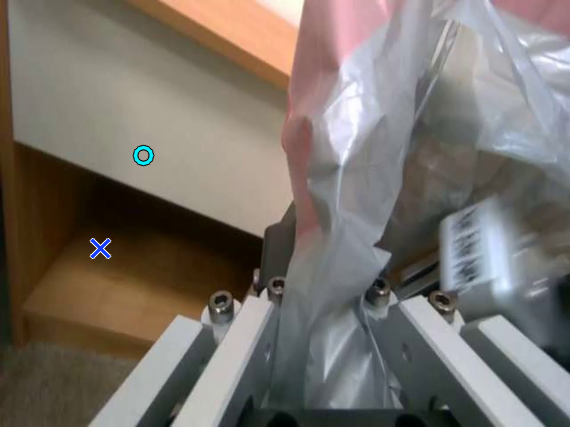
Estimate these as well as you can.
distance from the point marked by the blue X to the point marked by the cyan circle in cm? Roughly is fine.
~29 centimeters.
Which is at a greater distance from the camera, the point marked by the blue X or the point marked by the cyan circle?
The point marked by the blue X.
